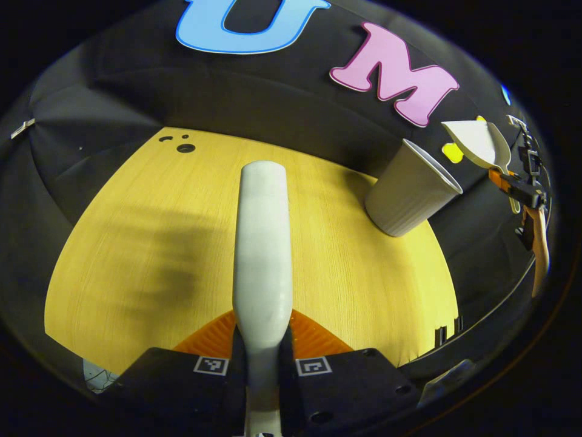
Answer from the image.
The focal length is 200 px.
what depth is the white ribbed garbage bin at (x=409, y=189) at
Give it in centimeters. 42.2
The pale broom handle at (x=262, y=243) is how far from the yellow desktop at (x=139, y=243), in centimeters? 28.8
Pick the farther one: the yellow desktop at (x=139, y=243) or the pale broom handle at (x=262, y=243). yellow desktop
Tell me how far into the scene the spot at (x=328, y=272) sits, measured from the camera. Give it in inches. 14.5
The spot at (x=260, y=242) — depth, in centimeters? 11.5
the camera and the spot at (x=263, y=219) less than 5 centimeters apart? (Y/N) N.
